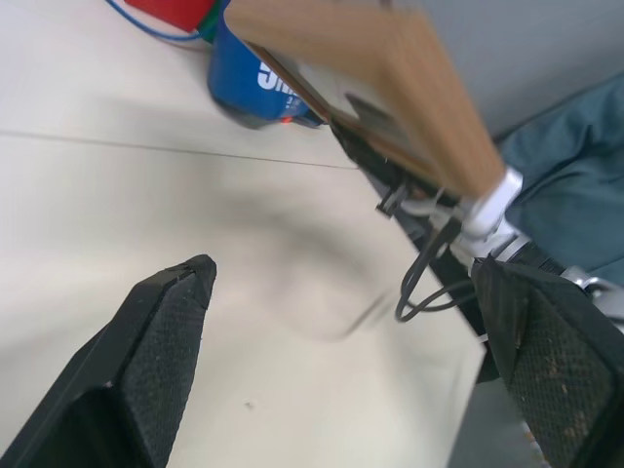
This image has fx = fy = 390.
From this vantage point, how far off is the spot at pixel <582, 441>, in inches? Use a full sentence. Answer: Along the camera's viewing axis, the spot at pixel <582, 441> is 2.4 in out.
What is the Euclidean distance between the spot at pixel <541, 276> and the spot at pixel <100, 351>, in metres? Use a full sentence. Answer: The estimated distance from the spot at pixel <100, 351> to the spot at pixel <541, 276> is 0.085 m.
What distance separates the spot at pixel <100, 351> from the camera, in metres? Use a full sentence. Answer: Seen from the camera, the spot at pixel <100, 351> lies at a depth of 0.060 m.
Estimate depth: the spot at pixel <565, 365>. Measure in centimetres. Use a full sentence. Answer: The distance from the camera to the spot at pixel <565, 365> is 6.5 cm.
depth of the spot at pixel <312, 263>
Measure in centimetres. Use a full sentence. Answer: Along the camera's viewing axis, the spot at pixel <312, 263> is 38.2 cm out.
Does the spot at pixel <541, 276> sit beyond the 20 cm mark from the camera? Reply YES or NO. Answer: NO
